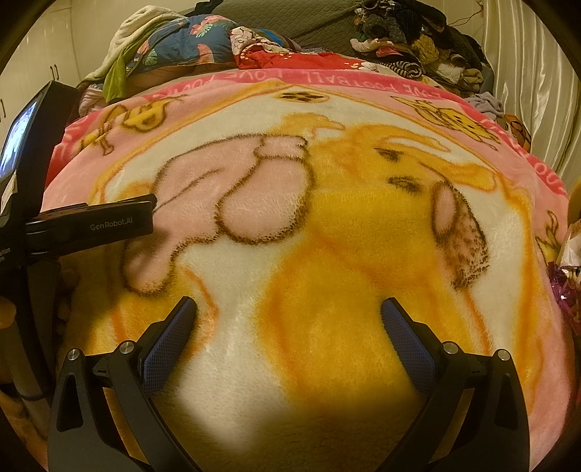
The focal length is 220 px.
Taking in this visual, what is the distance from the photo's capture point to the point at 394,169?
5.85 inches

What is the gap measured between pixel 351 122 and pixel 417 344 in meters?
0.227

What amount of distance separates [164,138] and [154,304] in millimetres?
208

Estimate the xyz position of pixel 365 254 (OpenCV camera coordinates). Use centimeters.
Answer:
(3.7, 0.8, 10.4)

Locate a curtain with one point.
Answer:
[526, 73]

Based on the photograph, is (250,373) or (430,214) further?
(430,214)

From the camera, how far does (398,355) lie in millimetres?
74

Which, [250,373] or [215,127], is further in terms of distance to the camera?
[215,127]

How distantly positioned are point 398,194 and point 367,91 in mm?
339

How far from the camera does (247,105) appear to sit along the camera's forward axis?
0.261 metres

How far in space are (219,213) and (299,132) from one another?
0.121m

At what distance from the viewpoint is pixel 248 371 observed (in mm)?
73

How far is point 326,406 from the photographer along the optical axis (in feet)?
0.210

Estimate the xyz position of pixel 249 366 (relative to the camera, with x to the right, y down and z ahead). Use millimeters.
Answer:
(-15, 49, 74)

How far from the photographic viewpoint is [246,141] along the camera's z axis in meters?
0.184

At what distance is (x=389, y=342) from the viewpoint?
0.078m

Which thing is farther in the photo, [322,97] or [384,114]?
[322,97]

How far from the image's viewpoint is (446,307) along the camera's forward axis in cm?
8.2
